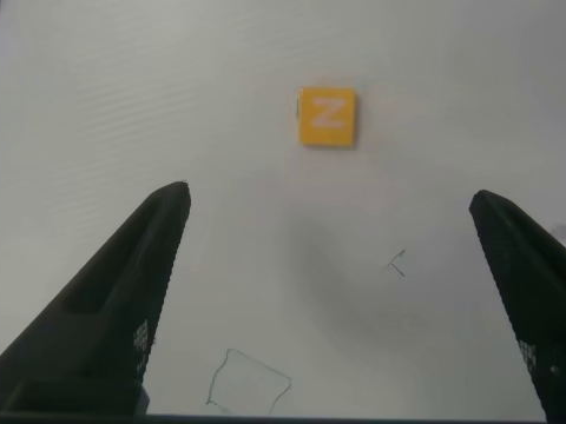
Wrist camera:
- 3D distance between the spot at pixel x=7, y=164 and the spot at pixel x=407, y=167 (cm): 24.0
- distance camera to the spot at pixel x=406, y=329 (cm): 24.8
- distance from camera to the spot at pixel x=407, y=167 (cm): 22.2
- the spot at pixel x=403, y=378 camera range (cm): 25.7
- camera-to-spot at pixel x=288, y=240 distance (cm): 23.8
